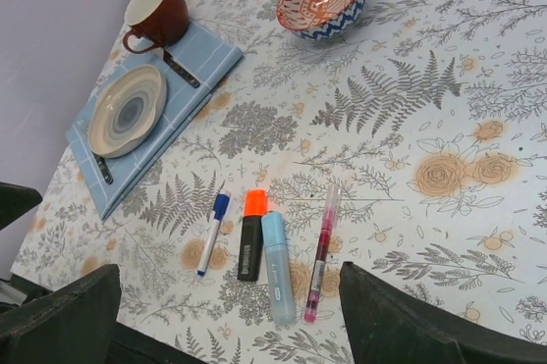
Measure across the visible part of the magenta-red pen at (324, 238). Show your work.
Actual size ≈ 14.3 cm
Edges: (307, 322), (336, 184)
Apparent size = sqrt((336 - 307)^2 + (322 - 184)^2) = 141 px
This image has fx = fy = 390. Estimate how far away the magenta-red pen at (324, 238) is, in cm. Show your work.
Distance = focal length * actual size / apparent size = 390 * 14.3 / 141 = 39.6 cm
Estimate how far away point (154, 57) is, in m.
0.731
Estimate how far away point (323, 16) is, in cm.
50.2
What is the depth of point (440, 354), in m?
0.077
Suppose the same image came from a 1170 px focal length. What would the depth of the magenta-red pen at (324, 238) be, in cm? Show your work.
Distance = focal length * actual size / apparent size = 1170 * 14.3 / 141 = 118.7 cm
